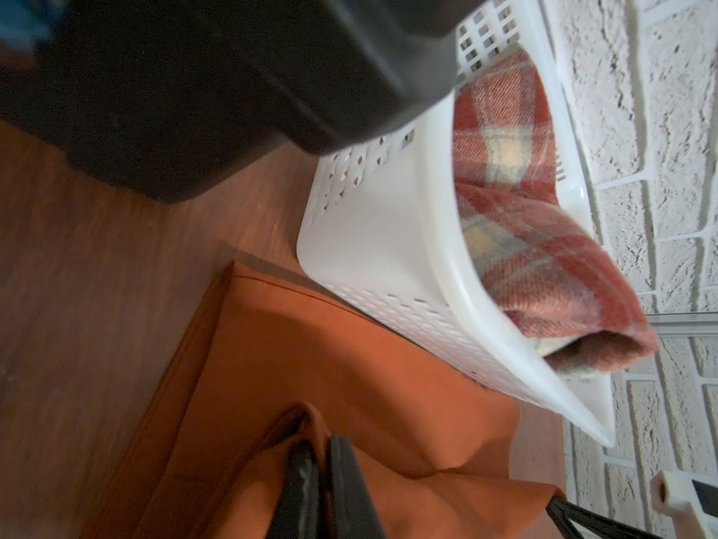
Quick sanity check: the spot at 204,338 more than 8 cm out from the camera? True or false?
True.
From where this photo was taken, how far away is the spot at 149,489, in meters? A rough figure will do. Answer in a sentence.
The camera sees the spot at 149,489 at a depth of 0.10 m.
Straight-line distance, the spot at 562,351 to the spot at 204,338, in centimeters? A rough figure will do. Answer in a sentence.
The direct distance between the spot at 562,351 and the spot at 204,338 works out to 19 cm.
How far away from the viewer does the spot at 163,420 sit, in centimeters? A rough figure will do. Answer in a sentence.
The camera sees the spot at 163,420 at a depth of 11 cm.
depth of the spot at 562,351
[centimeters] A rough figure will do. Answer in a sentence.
From the lens, the spot at 562,351 is about 18 cm away.
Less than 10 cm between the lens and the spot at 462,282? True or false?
True.
